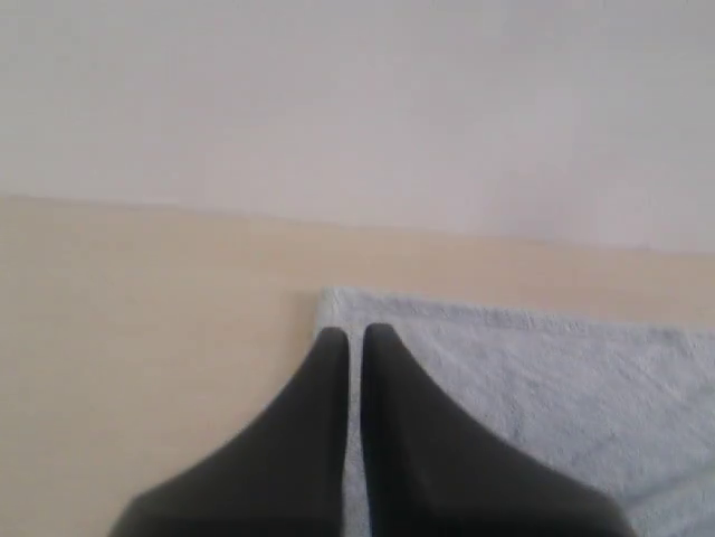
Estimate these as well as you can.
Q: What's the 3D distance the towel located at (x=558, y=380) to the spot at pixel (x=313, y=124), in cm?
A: 34.7 cm
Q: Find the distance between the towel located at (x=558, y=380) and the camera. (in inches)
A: Roughly 19.2 in from the viewpoint.
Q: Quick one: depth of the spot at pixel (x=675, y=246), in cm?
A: Approximately 67.4 cm.
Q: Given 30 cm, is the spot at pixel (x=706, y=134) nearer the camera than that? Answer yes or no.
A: no
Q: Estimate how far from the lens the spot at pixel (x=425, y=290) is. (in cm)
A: 57.9 cm from the camera.
